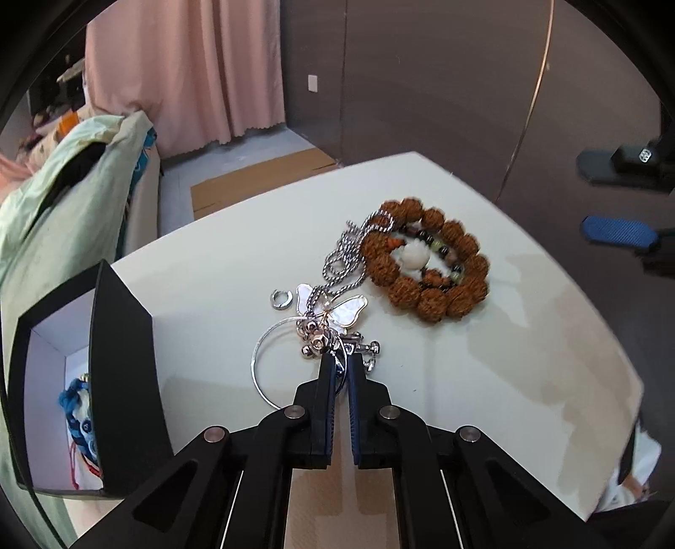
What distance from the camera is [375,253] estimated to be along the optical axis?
5.81 inches

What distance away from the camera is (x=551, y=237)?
41.2 cm

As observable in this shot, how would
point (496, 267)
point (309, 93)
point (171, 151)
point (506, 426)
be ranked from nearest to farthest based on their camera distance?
point (506, 426) → point (496, 267) → point (309, 93) → point (171, 151)

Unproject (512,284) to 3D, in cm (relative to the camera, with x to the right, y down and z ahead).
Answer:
(12.5, -0.7, 15.8)

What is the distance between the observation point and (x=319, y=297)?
151mm

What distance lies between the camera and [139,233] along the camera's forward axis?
492 mm

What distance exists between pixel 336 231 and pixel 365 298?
63 millimetres

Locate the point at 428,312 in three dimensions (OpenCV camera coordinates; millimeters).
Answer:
(48, 10, 134)

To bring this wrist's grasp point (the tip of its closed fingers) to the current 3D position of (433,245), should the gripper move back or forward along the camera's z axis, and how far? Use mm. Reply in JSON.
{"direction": "forward", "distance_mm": 40}

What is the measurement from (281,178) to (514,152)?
88.4 centimetres

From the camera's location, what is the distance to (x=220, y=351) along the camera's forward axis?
130 mm

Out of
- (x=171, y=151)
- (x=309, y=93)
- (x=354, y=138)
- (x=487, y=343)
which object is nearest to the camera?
(x=487, y=343)

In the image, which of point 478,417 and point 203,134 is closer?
point 478,417

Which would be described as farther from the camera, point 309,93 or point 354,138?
point 309,93

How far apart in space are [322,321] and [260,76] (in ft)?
4.903

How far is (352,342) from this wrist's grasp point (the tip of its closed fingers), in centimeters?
1.2

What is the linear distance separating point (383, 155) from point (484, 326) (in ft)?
2.714

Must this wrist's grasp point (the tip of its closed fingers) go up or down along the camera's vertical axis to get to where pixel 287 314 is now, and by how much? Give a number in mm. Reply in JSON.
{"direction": "up", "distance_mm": 23}

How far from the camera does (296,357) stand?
0.130 meters

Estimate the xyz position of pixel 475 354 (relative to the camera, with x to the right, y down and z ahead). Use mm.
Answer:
(77, 34, 130)

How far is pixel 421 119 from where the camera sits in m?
0.580

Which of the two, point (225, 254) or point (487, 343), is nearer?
point (487, 343)

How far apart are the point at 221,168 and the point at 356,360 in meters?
1.326

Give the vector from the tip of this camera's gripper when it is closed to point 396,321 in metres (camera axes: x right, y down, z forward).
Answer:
(0.032, -0.019, 0.013)

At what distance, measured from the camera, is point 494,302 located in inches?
5.90

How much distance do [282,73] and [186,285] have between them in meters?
1.588

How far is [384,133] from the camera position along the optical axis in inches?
29.11
